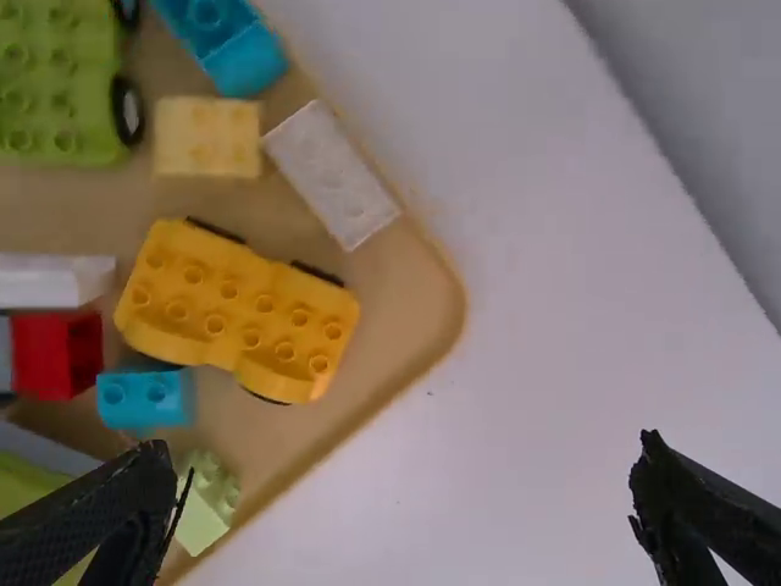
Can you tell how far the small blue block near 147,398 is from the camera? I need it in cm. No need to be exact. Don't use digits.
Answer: nineteen centimetres
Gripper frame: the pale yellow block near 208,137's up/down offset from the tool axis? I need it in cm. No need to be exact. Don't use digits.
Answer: four centimetres up
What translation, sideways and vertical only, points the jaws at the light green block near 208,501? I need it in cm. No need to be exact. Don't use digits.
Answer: nine centimetres left and ten centimetres down
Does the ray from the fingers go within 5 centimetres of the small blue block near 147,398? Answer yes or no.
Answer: no
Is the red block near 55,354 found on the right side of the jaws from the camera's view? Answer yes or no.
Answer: no
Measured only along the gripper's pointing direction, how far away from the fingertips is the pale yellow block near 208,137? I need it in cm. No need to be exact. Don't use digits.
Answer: fourteen centimetres
